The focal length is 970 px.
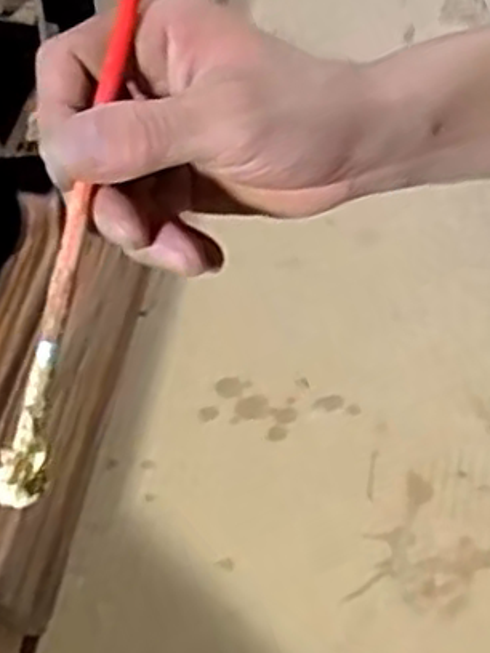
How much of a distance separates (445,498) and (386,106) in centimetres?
32.7

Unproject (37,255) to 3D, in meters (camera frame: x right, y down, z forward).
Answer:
(-0.131, -0.046, 0.622)

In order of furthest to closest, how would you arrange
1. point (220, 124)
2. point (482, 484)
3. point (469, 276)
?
point (469, 276)
point (482, 484)
point (220, 124)

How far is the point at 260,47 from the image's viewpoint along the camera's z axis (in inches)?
12.59

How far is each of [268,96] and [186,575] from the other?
1.149ft

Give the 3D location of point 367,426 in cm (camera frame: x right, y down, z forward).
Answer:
(7.7, 6.1, 63.0)

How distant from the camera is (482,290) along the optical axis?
693 millimetres

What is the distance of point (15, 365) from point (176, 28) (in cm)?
30.6

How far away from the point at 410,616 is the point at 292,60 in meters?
0.357

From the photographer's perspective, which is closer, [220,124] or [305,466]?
[220,124]

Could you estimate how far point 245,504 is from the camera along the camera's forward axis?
0.603 m

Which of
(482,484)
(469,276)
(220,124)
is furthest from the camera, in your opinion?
(469,276)

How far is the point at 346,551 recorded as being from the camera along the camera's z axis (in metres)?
0.589

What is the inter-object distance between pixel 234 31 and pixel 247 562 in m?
0.352

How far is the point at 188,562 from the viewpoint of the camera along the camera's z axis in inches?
23.03

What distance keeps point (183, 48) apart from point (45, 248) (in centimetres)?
32.7

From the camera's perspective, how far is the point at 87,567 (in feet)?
1.904

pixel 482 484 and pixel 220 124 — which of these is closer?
pixel 220 124

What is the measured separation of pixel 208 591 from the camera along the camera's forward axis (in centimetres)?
57.8

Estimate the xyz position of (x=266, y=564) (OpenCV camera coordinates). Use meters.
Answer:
(0.013, 0.132, 0.586)

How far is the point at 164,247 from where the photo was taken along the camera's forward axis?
314mm

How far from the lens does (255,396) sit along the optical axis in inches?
25.16
